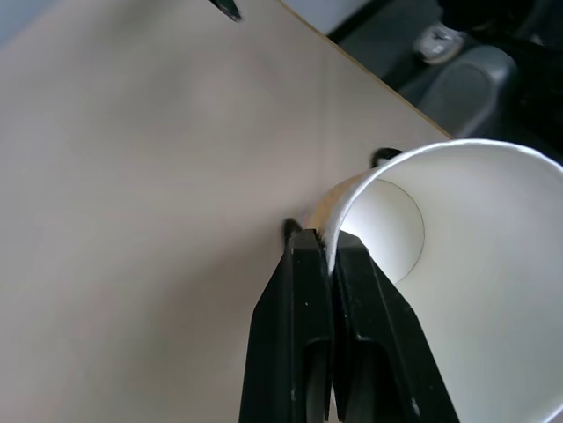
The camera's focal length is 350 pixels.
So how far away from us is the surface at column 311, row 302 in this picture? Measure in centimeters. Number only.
6.3
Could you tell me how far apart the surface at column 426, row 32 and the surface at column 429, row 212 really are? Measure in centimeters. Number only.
97.8
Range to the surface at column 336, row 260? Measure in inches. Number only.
2.9
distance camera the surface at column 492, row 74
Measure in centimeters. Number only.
38.1
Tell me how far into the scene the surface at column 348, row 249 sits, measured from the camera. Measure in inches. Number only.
2.9
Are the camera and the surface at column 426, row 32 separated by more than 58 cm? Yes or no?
yes
